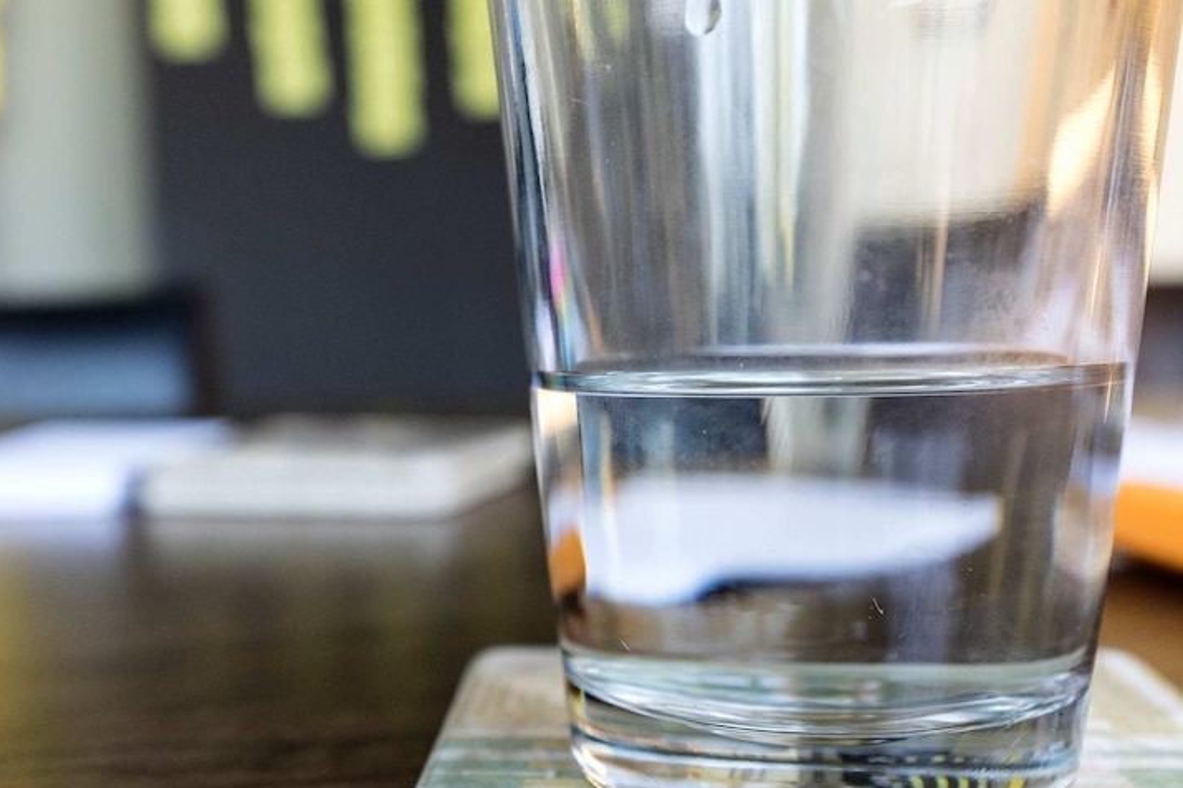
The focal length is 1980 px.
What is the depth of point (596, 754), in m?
0.249
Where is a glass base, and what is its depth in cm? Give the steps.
Location: (829, 778)
Opposite edges: (576, 759), (1068, 783)
Size in pixels = √((1068 - 576)² + (783 - 759)²) = 493 px
Physical size ≈ 5.9 cm
Depth = focal length × physical size / size in pixels = 1980 × 5.9 / 493 = 23.7 cm
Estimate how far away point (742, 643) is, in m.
0.242
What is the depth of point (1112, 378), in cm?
24.2
